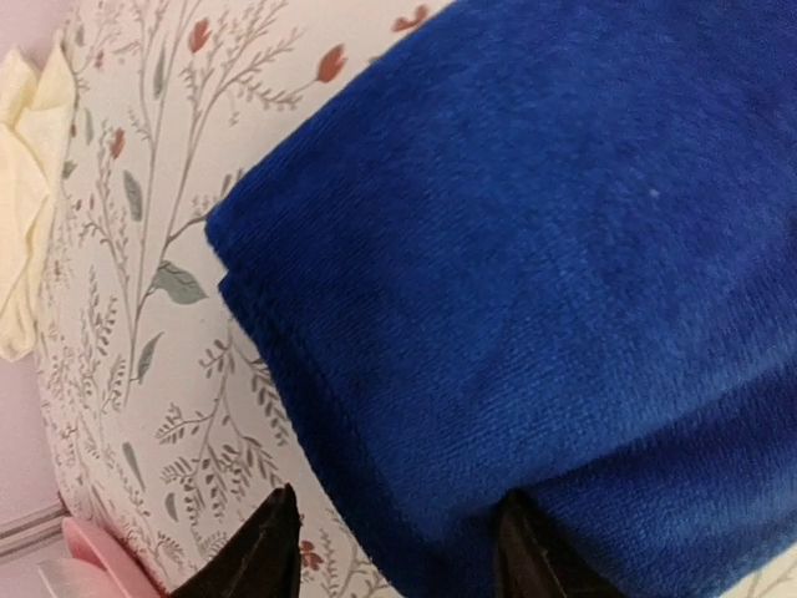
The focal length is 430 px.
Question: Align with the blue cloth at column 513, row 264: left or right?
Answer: Right.

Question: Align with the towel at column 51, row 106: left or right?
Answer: Left.

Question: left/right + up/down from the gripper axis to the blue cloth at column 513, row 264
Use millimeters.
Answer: 24 mm right / 56 mm up.

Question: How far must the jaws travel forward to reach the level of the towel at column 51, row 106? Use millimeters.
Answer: Approximately 172 mm.

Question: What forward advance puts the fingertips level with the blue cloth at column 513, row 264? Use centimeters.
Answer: Approximately 1.8 cm.

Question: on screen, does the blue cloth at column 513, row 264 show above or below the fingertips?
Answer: Above.

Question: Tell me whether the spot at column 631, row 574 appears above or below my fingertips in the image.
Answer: Below.

